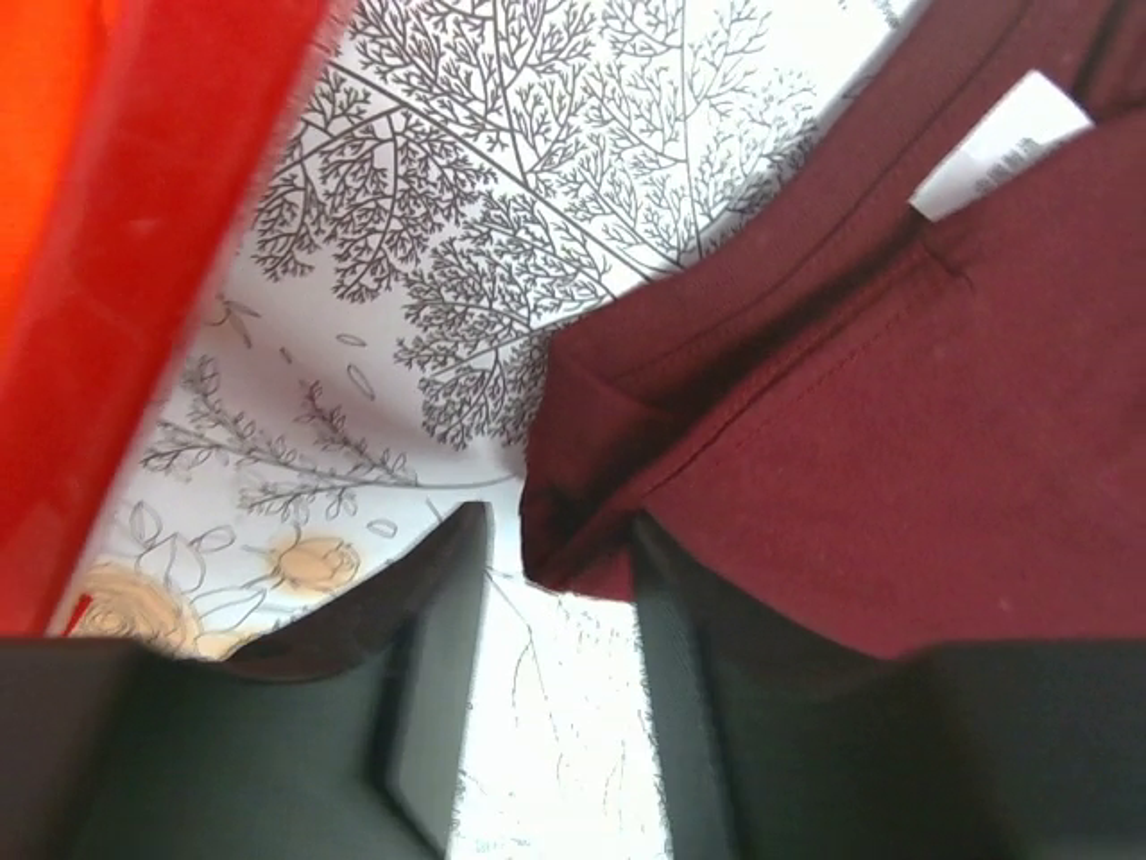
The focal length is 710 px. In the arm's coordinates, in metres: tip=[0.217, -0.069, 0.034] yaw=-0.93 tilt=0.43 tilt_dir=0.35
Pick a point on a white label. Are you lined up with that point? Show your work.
White label: pixel (1035, 117)
Going straight down, the gripper lands at: (547, 495)
Error right in the image: about 0.094 m
Error up in the image: about 0.079 m
Image right, in the arm's axes = (cos(yaw), sin(yaw)) = (cos(-0.93), sin(-0.93)) = (0.598, -0.802)
Image up, in the arm's axes = (-sin(yaw), cos(yaw)) = (0.802, 0.598)
Move = error right * image right + error up * image up = 0.094 * (0.598, -0.802) + 0.079 * (0.802, 0.598) = (0.120, -0.028) m
Target = tip + move = (0.217, -0.069) + (0.120, -0.028) = (0.337, -0.097) m
Distance to move = sqrt(0.120^2 + (-0.028)^2) = 0.123 m
Lined up (within 0.02 m)? 0.123 >= 0.02, so no
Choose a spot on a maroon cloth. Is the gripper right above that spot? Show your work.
Maroon cloth: pixel (878, 411)
Going straight down, the gripper lands at: (547, 495)
Error right in the image: about 0.075 m
Error up in the image: about 0.017 m
Image right, in the arm's axes = (cos(yaw), sin(yaw)) = (cos(-0.93), sin(-0.93)) = (0.598, -0.802)
Image up, in the arm's axes = (-sin(yaw), cos(yaw)) = (0.802, 0.598)
Move = error right * image right + error up * image up = 0.075 * (0.598, -0.802) + 0.017 * (0.802, 0.598) = (0.058, -0.050) m
Target = tip + move = (0.217, -0.069) + (0.058, -0.050) = (0.275, -0.119) m
Distance to move = sqrt(0.058^2 + (-0.050)^2) = 0.077 m
Lined up (within 0.02 m)? 0.077 >= 0.02, so no
